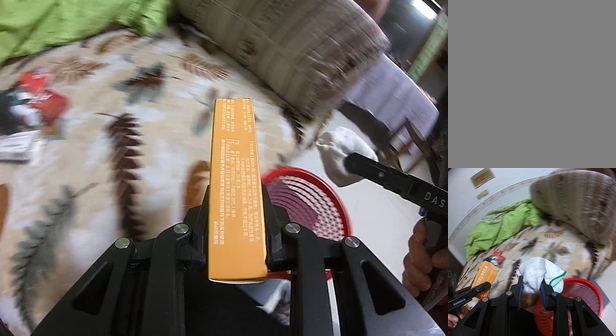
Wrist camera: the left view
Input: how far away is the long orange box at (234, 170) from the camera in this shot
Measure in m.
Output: 0.088
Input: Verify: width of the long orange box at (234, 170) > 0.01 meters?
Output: Yes.
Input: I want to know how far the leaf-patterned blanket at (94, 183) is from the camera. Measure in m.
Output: 0.198
